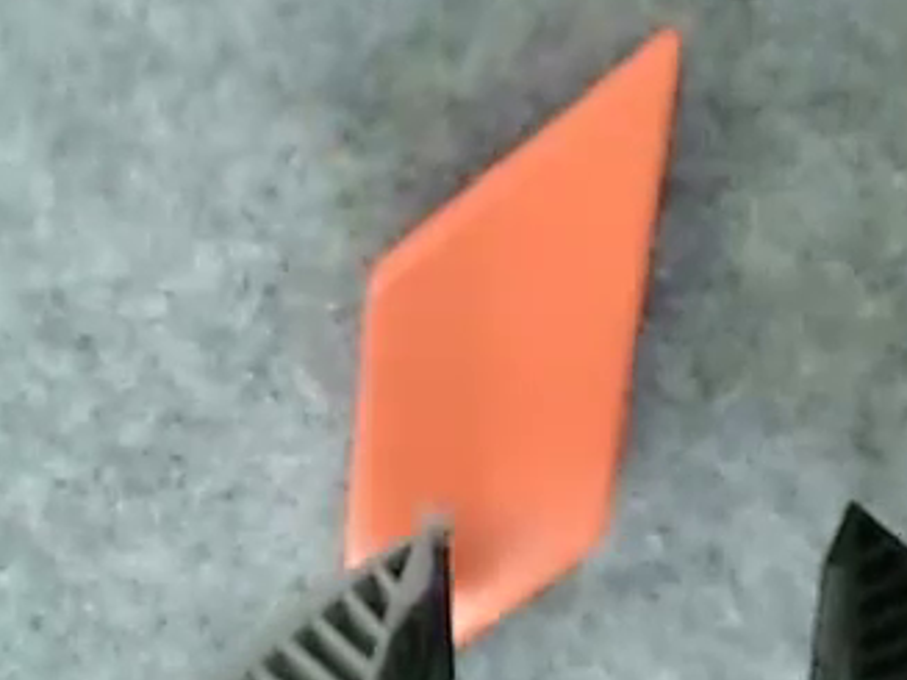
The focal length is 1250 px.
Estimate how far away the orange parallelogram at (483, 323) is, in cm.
11.5
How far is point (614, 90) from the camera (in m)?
0.108
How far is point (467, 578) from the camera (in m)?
0.124
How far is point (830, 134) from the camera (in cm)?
11.4
